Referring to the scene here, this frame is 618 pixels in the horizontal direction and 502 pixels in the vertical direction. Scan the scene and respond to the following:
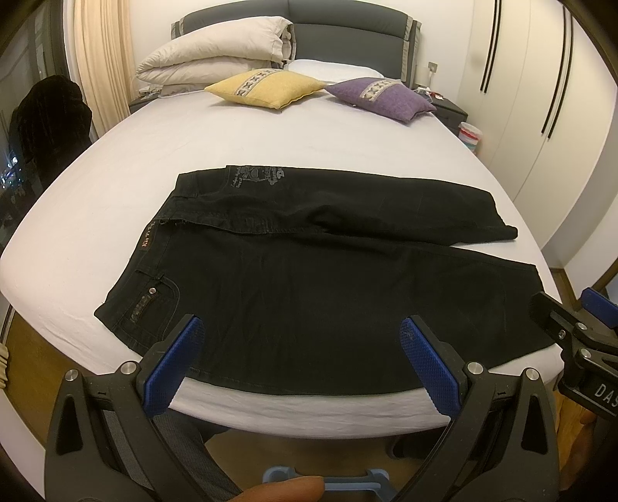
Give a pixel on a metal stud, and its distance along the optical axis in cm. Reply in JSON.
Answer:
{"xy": [153, 290], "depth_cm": 30.0}

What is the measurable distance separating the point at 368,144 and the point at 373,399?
2.267 feet

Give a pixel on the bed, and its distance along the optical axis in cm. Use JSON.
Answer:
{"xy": [309, 139], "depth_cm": 67.6}

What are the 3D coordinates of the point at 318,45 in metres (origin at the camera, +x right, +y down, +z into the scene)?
(0.123, -1.740, 1.471)

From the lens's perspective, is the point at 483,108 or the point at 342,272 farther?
the point at 483,108

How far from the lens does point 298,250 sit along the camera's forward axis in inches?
13.58

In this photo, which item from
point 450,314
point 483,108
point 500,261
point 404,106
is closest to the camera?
point 450,314

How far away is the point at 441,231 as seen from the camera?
0.37m

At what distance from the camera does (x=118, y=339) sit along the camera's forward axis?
9.88 inches

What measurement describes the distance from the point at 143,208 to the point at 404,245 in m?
0.55

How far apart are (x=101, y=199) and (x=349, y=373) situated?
0.74 metres

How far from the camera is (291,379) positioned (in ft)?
0.77

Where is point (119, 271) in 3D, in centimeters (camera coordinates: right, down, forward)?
(-34.7, 3.9, 35.3)

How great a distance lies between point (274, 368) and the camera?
9.52 inches

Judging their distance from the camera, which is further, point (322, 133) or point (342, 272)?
point (322, 133)

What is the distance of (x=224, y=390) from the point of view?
22.6cm

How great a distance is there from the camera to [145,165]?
1.948 feet

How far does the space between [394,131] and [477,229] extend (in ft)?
1.88

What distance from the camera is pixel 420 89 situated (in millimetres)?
1704
